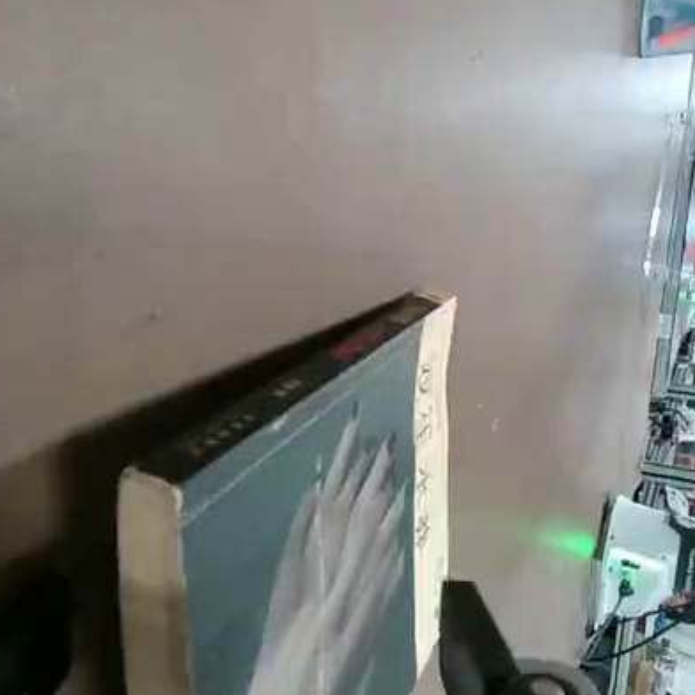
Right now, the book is 1.7 cm from the gripper tips.
